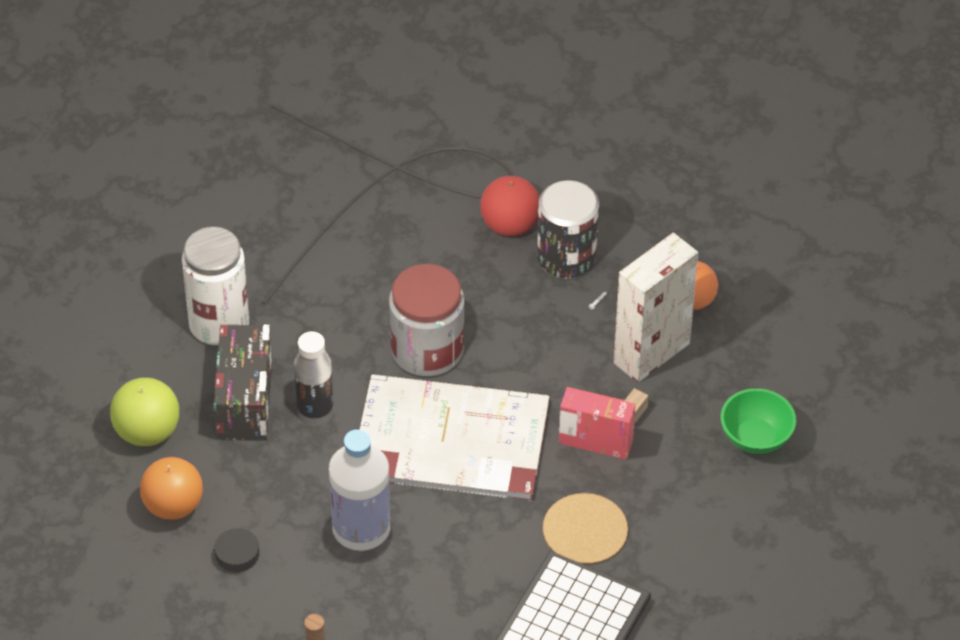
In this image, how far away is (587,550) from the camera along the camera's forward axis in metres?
3.57

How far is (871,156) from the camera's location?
3.96 meters

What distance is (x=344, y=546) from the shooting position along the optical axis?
3573 mm

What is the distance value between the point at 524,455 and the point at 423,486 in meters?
0.13

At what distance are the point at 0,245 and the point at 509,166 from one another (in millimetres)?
657

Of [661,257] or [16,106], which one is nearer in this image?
[661,257]

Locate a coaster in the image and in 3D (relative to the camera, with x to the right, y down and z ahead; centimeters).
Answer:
[585, 528], at (12.4, 24.4, 358.6)

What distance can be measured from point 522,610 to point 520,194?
58.9 cm

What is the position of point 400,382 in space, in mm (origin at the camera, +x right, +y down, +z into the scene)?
(-96, 76, 3709)

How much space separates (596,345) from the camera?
3763mm

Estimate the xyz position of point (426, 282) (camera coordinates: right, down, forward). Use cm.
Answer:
(-6.4, -4.5, 367.2)

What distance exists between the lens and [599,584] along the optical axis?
352.1 cm

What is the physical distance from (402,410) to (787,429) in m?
0.46

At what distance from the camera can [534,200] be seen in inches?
150.99

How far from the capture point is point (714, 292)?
12.383 feet

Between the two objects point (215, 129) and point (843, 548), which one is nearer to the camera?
point (843, 548)

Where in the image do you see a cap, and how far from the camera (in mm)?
(237, 550), 3549 mm

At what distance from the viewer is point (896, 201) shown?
154.08 inches
